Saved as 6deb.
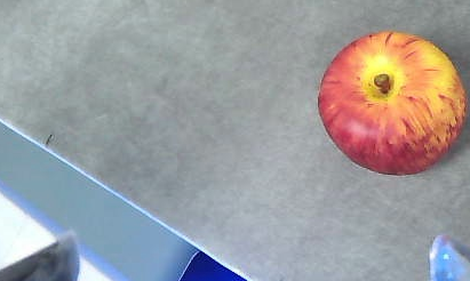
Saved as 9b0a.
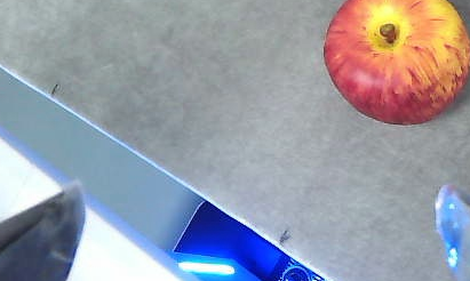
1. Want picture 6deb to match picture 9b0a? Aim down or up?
Down.
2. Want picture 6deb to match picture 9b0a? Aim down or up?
Down.
